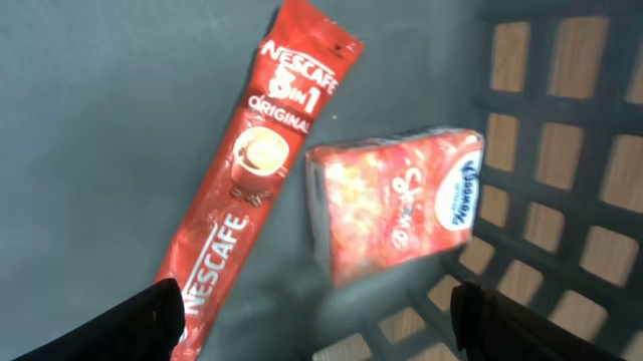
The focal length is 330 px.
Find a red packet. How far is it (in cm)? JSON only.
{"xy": [394, 185], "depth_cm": 12.7}
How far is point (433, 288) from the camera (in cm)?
17.0
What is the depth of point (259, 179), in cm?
11.8
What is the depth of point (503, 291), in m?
0.154
